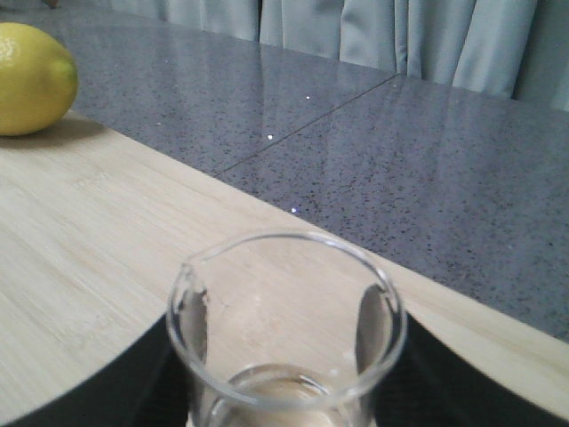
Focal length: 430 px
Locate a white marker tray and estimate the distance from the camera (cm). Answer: This photo doesn't show any white marker tray.
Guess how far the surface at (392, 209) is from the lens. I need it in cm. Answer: Depth: 26.1 centimeters.
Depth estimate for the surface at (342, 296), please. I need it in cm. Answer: About 11.3 centimeters from the camera.
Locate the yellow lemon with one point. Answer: (31, 78)
